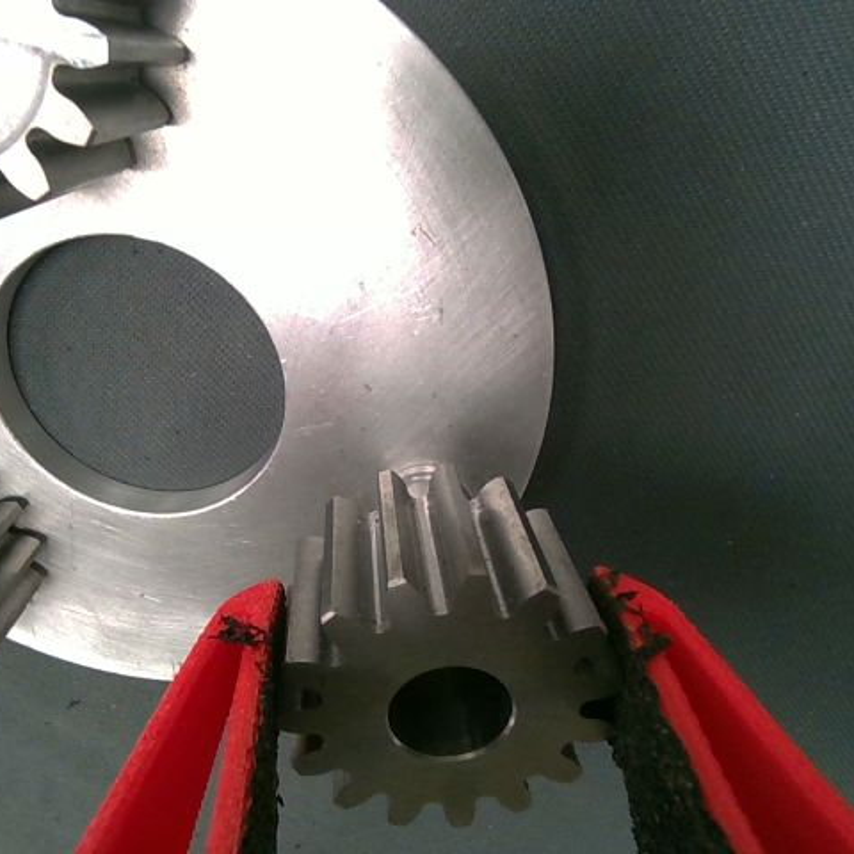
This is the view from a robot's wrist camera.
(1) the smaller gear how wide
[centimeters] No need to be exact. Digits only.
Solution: 4
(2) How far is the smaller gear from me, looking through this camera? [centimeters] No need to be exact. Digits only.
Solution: 9
